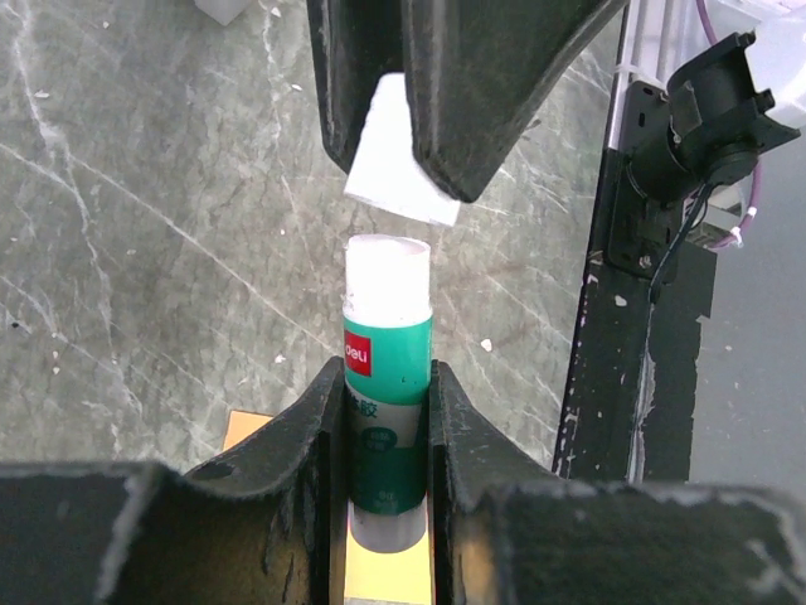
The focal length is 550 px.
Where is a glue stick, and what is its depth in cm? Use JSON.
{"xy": [387, 261], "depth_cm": 10.5}
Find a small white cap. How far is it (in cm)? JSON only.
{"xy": [387, 182], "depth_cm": 8.4}
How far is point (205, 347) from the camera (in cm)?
38.6
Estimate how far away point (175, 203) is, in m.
0.406
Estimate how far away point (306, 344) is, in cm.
40.3
